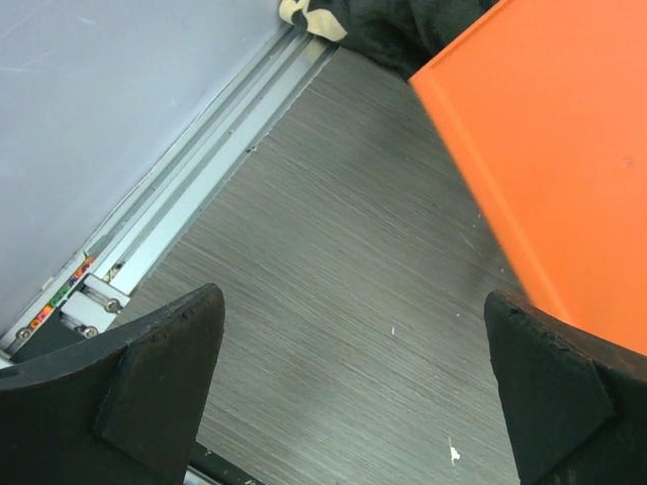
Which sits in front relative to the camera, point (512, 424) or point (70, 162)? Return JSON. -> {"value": "point (512, 424)"}
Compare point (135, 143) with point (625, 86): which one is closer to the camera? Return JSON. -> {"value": "point (625, 86)"}
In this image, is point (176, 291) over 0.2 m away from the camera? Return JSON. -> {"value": true}
